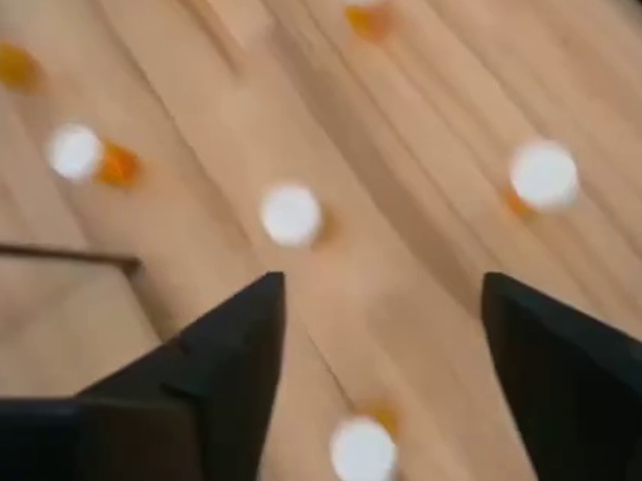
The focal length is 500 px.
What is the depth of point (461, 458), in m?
0.396
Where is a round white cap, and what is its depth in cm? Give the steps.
Position in the image: (292, 208)
Edge pixels: (261, 216), (321, 216)
Size in pixels = 321 - 261 = 60 px
Physical size ≈ 4.7 cm
Distance = focal length · physical size / size in pixels = 500 · 4.7 / 60 = 39.2 cm
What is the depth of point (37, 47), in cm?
52.8
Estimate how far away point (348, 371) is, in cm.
42.1
